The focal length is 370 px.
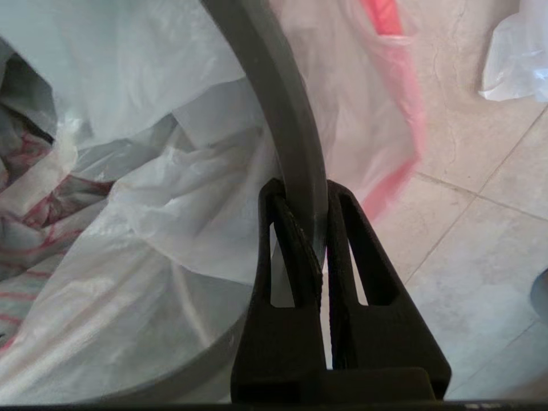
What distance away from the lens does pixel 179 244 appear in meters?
0.178

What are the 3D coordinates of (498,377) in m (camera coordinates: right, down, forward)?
(0.464, 0.356, 0.739)

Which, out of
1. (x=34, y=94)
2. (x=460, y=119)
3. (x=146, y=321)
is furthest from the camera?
(x=460, y=119)

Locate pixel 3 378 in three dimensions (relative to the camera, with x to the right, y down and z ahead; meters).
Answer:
(-0.124, 0.079, 0.170)

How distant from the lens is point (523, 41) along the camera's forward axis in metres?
0.312

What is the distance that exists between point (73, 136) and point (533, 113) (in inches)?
18.22

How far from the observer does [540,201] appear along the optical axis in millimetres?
484

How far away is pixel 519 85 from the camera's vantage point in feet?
1.173

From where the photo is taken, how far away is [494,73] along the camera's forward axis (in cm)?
36.1

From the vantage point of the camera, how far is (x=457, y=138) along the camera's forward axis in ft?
1.375

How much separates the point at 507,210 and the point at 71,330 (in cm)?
52.0

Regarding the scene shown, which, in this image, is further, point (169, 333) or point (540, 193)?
point (540, 193)

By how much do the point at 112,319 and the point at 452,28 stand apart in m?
0.380

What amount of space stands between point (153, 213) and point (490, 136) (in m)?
0.404

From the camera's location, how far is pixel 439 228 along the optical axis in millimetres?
496

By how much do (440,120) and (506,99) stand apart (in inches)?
2.68

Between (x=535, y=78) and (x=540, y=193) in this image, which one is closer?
(x=535, y=78)

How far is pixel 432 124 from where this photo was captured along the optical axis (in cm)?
40.6

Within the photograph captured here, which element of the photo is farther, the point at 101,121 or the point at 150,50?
the point at 101,121

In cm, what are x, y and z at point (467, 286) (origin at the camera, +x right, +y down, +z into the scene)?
(30.4, 12.7, 56.7)

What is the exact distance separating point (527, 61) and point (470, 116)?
0.092m

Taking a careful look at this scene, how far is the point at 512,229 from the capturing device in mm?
507

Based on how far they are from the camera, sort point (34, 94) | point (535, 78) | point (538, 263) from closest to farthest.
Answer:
point (34, 94), point (535, 78), point (538, 263)
